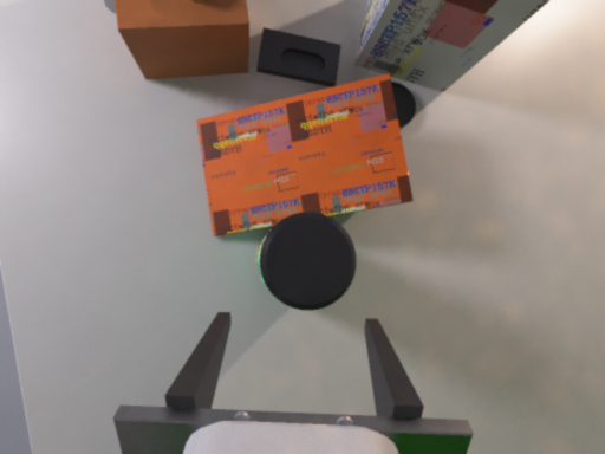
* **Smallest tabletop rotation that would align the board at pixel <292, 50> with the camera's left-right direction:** 8°
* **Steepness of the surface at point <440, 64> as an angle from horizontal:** 90°
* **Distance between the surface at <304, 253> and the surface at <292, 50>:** 242 millimeters
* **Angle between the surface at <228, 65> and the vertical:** 0°
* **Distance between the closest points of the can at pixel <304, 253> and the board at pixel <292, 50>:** 152 millimeters
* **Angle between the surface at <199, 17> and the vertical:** 90°
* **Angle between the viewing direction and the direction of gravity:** 10°
